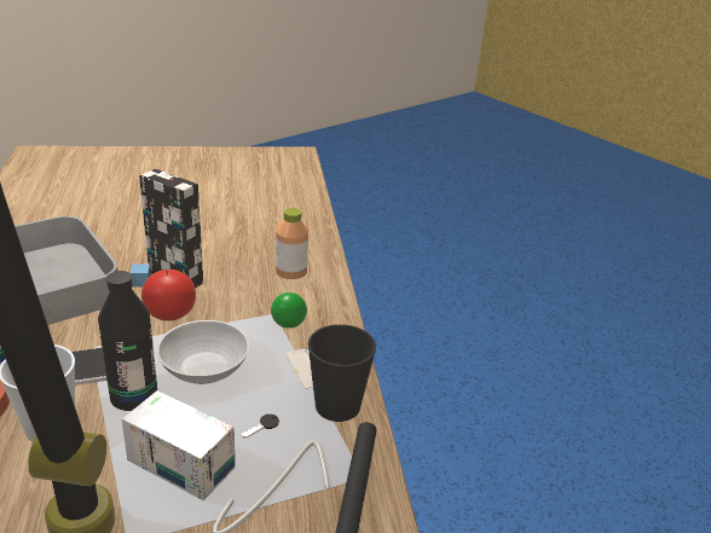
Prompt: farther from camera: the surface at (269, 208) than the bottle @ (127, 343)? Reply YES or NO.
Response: YES

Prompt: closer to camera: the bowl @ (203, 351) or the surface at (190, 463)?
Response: surface at (190, 463)

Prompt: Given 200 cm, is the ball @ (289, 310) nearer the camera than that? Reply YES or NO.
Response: YES

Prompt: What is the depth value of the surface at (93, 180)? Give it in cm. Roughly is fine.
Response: 155

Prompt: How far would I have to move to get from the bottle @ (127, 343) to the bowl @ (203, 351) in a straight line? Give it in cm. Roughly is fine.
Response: 18

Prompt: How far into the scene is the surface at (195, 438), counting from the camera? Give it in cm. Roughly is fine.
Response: 84

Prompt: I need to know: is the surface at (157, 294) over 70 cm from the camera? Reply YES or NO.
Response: YES

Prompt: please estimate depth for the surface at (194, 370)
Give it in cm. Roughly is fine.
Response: 105

